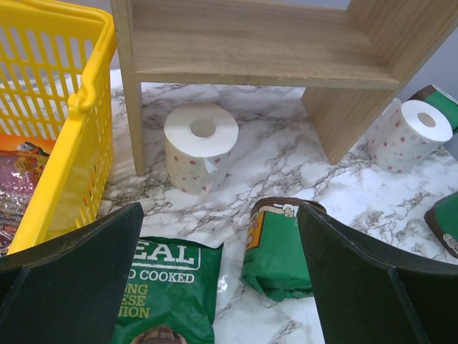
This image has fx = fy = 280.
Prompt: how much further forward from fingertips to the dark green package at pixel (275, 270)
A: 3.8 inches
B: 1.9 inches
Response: B

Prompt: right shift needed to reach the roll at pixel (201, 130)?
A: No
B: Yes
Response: A

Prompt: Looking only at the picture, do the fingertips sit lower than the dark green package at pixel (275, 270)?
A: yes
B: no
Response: B

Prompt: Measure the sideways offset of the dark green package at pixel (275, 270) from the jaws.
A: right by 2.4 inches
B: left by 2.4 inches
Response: A

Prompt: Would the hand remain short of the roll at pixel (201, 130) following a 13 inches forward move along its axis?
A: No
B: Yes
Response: A

